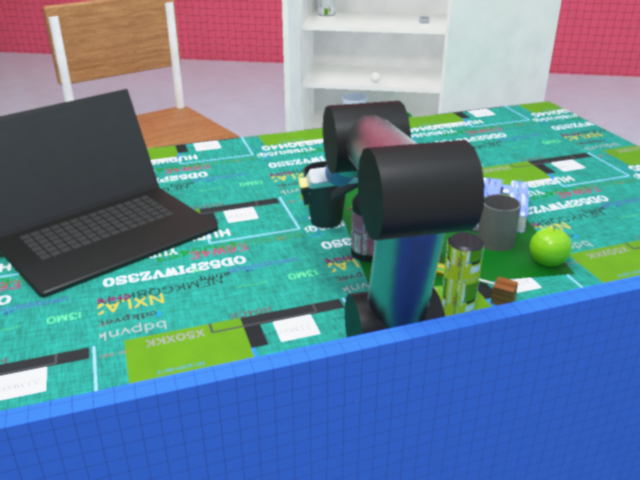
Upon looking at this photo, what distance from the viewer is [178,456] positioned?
0.579 metres

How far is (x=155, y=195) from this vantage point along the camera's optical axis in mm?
1373

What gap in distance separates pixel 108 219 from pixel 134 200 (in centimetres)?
8.8

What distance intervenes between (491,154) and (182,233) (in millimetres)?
791

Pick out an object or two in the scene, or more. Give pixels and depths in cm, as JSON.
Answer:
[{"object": "laptop", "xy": [84, 194], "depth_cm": 131.4}, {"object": "can", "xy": [461, 273], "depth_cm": 96.8}]

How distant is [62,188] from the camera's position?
128.8cm

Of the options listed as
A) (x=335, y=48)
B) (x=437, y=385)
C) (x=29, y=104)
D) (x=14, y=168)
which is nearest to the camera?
(x=437, y=385)

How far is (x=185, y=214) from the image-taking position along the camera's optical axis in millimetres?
1300

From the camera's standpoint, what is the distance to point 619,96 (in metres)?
3.944

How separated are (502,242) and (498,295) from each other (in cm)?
17.5

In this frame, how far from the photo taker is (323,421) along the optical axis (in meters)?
0.616

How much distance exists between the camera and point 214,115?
143.83 inches

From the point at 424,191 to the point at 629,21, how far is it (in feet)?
13.849

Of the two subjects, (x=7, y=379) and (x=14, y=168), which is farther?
(x=14, y=168)

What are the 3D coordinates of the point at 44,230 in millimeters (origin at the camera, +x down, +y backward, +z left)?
(-18, -1242, 521)

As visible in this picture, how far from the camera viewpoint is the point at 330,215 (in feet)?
4.123

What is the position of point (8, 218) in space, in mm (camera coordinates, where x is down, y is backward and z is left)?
(-40, -1228, 583)

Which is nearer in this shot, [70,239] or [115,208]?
[70,239]
